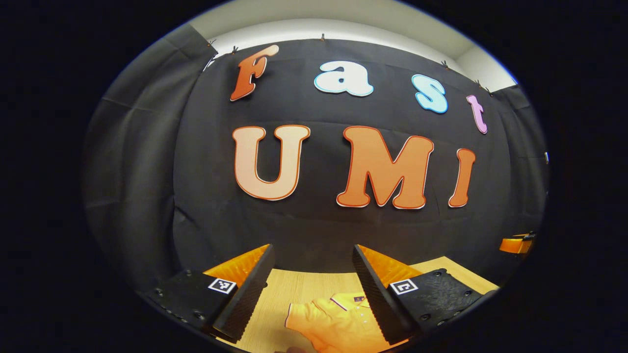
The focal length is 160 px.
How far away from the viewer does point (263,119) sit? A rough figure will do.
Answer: The depth is 0.56 metres.
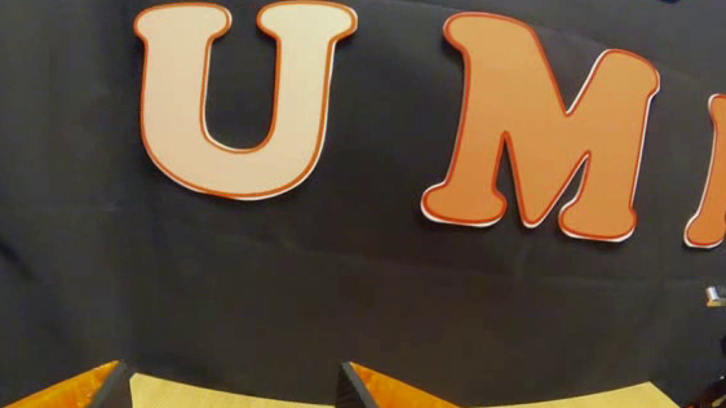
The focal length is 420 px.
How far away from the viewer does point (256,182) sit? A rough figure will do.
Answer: The depth is 0.56 metres.
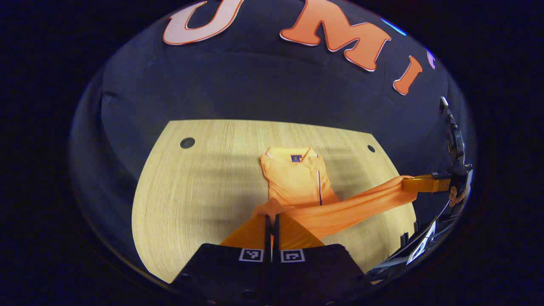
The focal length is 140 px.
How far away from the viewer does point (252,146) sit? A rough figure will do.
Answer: The depth is 0.48 metres.
